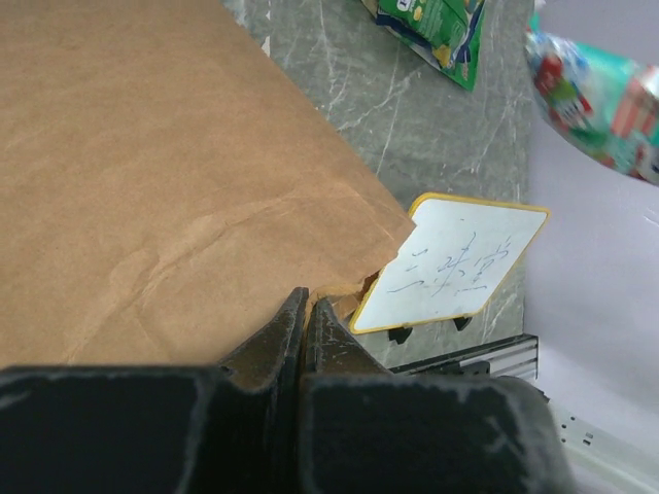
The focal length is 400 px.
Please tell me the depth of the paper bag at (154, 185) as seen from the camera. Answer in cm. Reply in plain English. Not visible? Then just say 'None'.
Close to 18.1cm.

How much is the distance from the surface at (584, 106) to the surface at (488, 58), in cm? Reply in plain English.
It comes to 52.1cm.

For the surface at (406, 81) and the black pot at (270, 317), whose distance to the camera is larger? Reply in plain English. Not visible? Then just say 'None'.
None

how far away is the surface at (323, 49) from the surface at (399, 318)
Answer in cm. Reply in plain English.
37.0cm

